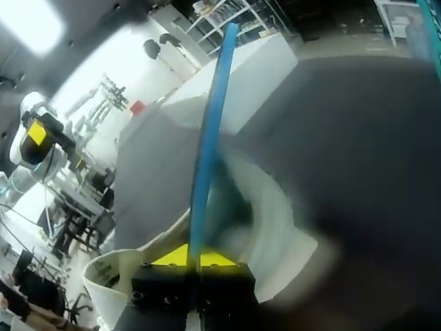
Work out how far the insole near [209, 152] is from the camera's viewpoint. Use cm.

9.5

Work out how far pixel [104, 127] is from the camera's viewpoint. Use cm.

355.4

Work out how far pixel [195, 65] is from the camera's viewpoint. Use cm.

447.7

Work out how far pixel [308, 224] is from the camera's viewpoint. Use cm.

16.8

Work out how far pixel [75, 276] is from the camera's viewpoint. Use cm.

215.0

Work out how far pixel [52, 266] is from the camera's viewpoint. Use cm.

244.4

